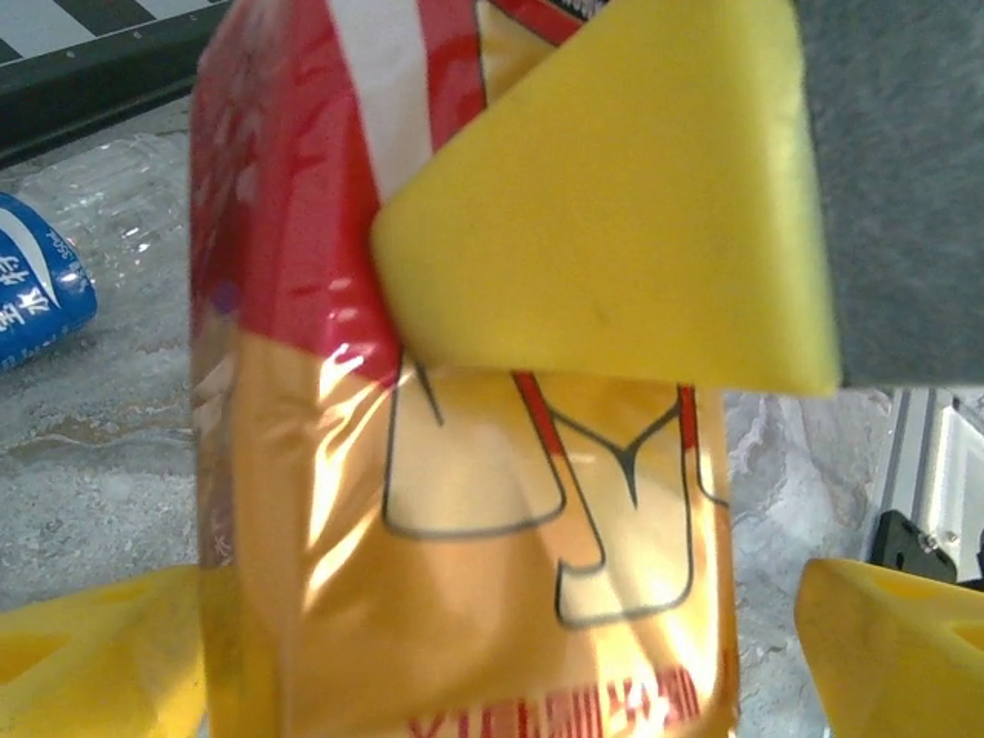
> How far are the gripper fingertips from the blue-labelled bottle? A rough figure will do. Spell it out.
ten inches
